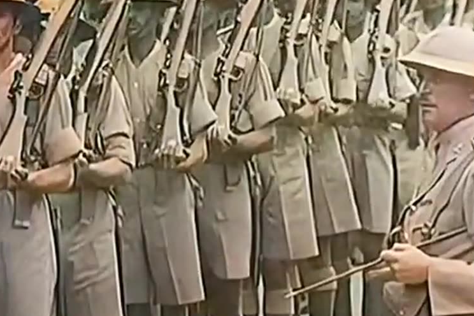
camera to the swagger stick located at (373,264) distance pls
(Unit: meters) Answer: 4.486 m from the camera.
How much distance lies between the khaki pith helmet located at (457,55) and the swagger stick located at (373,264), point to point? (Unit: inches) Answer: I'd say 26.6 in.
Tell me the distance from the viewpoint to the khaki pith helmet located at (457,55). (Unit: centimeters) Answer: I'd estimate 451.1 cm.
